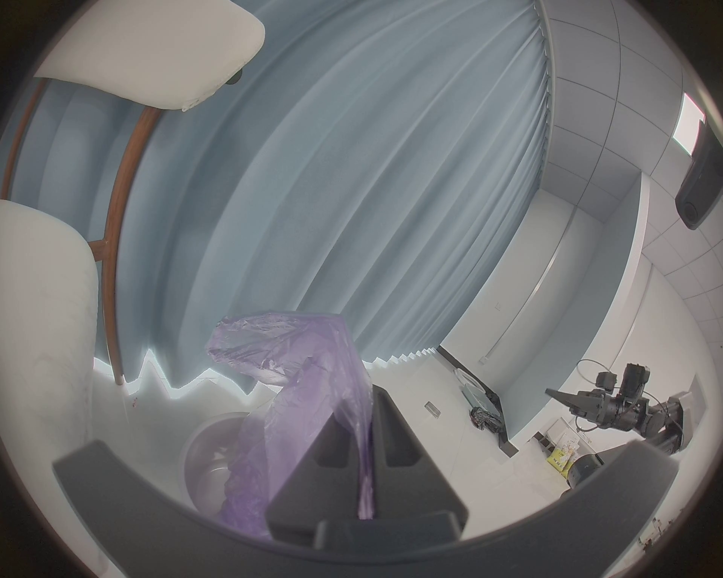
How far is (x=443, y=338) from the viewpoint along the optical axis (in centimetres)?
225.6

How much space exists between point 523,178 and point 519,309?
62.12 inches

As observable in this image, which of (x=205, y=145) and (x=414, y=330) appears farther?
(x=414, y=330)

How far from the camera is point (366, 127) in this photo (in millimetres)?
350

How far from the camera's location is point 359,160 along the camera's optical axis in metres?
0.369

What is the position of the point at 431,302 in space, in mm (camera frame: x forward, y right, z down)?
(1205, 448, 83)

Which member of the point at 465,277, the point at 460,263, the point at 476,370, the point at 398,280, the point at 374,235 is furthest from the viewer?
the point at 476,370

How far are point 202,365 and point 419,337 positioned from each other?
4.608 ft

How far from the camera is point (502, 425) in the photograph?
1221 millimetres

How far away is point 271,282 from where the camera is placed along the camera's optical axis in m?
0.423

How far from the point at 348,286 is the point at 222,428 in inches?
17.85

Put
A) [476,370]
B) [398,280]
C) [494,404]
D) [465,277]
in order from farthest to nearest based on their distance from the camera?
[476,370] → [494,404] → [465,277] → [398,280]

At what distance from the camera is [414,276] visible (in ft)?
2.814

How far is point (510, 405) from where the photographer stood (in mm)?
1488

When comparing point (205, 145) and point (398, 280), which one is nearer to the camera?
point (205, 145)

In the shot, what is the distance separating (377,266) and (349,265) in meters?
0.179

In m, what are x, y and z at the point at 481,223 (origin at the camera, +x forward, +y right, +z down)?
(1.041, 0.734, -0.404)

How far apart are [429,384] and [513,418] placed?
88.8cm

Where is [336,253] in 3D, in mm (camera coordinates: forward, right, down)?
(541, -69, -103)

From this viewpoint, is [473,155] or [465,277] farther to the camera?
[465,277]

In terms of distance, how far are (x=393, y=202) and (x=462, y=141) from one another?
47.3 centimetres

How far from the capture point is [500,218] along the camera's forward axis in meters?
1.260

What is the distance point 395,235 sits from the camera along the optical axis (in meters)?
0.683
